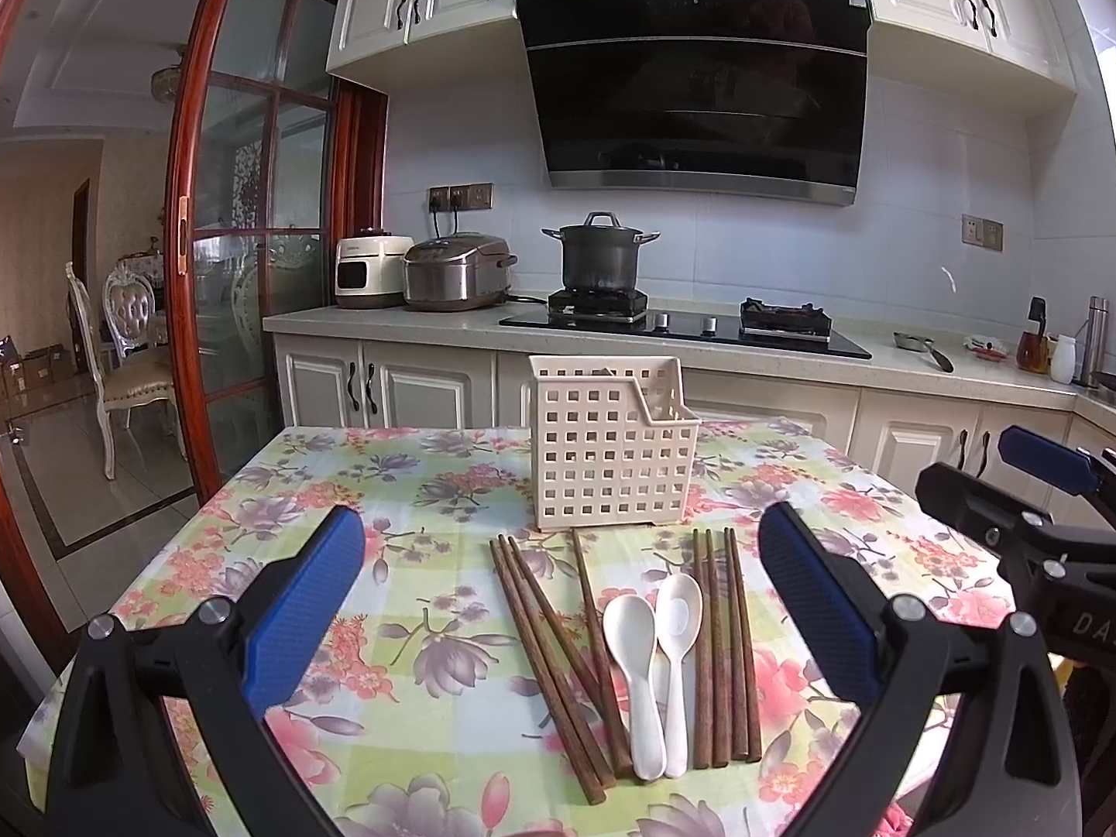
Distance to the camera of the basket at (611, 444), compared with the chopsticks at (568, 647): farther.
The answer for where the basket at (611, 444) is vertically in the image relative to the chopsticks at (568, 647) is up.
